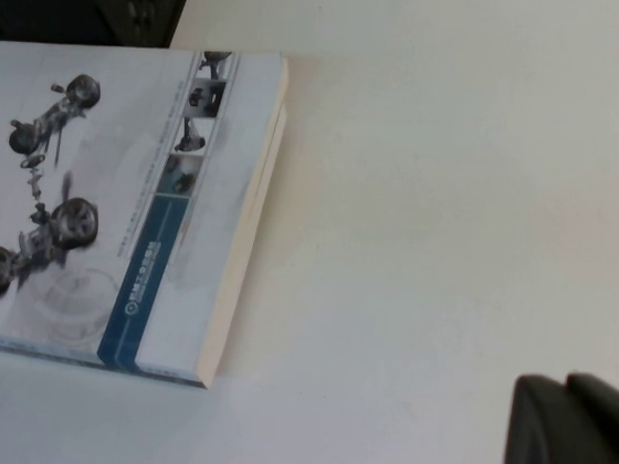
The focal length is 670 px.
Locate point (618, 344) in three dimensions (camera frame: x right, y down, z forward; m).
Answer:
(0.151, 0.055, 0.334)

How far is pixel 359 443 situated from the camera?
13.07 inches

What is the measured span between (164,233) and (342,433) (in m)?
0.138

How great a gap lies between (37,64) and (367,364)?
0.278m

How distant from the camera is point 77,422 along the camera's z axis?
0.359 m

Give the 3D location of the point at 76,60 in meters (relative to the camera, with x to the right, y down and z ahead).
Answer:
(-0.145, -0.107, 0.421)

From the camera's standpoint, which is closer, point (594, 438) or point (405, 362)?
point (594, 438)

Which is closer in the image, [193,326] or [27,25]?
[193,326]

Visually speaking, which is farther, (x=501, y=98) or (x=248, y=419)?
(x=501, y=98)

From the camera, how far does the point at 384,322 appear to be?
0.359m

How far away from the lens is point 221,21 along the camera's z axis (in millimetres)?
485

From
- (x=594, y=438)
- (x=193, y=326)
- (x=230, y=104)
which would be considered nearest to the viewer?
(x=594, y=438)

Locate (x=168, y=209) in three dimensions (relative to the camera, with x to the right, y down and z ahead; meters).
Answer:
(-0.076, -0.012, 0.360)

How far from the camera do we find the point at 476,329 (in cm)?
34.9

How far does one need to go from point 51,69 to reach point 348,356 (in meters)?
0.257

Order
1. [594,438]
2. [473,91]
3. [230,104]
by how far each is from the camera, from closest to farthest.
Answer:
[594,438] → [230,104] → [473,91]

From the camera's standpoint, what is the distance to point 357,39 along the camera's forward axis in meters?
0.455

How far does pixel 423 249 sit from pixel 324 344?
7.7 cm

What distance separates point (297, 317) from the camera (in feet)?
1.209

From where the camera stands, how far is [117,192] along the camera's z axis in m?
0.371

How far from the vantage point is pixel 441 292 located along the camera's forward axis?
1.187ft

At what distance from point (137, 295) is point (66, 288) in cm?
4.0

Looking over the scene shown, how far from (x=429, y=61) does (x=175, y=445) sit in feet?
0.917
